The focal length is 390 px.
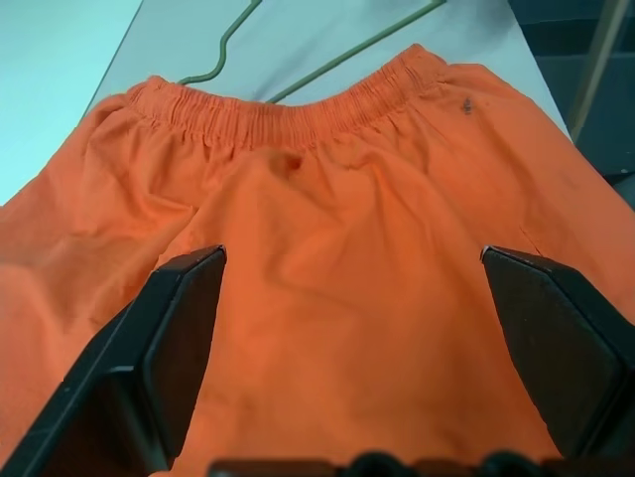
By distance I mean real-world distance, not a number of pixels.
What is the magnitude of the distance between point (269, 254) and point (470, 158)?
0.12m

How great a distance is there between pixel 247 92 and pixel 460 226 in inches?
8.67

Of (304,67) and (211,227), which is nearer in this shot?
(211,227)

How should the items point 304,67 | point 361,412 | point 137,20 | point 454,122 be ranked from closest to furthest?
point 361,412 → point 454,122 → point 304,67 → point 137,20

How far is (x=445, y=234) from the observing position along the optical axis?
0.18 meters

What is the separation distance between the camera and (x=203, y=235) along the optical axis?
20.1 centimetres

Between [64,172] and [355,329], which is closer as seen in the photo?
[355,329]

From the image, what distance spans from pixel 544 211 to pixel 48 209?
289 mm

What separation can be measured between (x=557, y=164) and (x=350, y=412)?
15.1 centimetres

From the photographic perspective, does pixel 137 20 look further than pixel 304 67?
Yes

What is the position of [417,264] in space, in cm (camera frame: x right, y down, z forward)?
(4.7, 1.2, 18.3)

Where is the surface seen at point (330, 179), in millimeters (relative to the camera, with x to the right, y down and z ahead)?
(8, -33, 221)

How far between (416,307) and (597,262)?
7.8 centimetres

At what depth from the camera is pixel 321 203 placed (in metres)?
0.21

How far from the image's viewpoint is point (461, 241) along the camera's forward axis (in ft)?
0.59

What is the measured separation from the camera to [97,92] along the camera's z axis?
1.331 feet

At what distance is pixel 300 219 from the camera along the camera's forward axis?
8.04 inches

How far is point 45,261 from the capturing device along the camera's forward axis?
224 millimetres

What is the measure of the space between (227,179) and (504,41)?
0.21 m

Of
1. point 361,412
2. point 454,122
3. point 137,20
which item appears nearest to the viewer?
point 361,412

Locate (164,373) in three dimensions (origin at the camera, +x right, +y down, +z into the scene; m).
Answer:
(-0.025, 0.022, 0.065)

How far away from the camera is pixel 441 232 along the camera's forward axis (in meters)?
0.18

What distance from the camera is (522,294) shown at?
0.283 ft
